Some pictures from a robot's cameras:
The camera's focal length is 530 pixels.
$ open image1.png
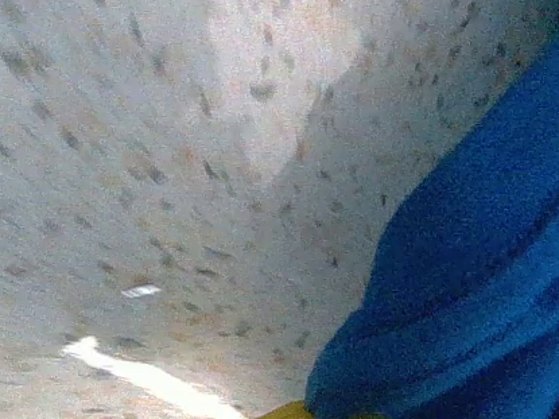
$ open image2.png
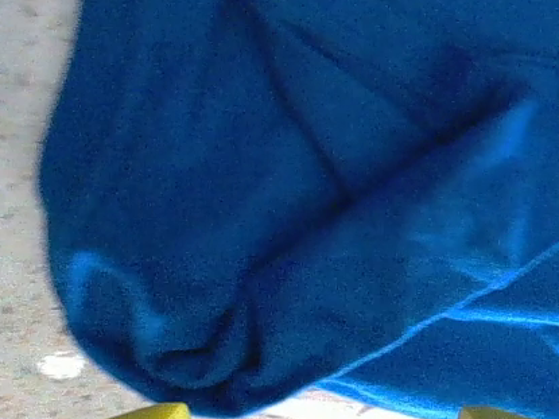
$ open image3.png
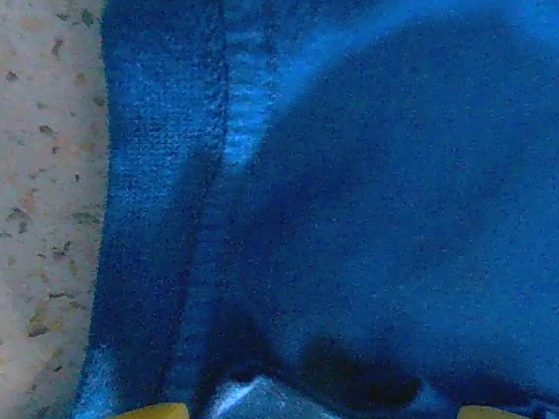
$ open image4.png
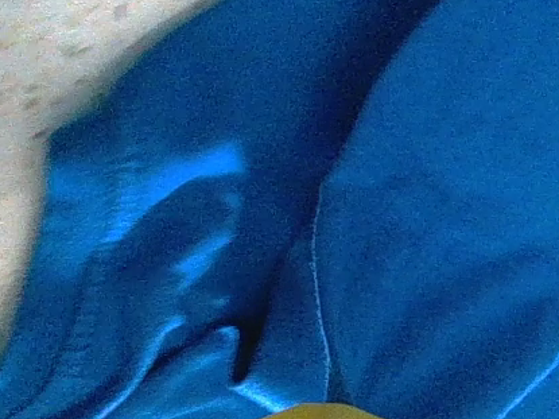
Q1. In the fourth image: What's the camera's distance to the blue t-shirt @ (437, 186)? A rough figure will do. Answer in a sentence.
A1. In camera coordinates, the blue t-shirt @ (437, 186) has a depth of 8 in.

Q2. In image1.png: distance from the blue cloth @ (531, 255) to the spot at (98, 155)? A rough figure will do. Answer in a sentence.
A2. The 3D distance between the blue cloth @ (531, 255) and the spot at (98, 155) comes to 3 in.

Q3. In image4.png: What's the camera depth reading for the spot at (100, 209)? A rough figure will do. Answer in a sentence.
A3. Along the camera's viewing axis, the spot at (100, 209) is 6 in out.

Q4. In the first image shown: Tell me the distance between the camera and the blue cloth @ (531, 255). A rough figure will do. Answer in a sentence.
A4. The range from the camera to the blue cloth @ (531, 255) is 4 in.

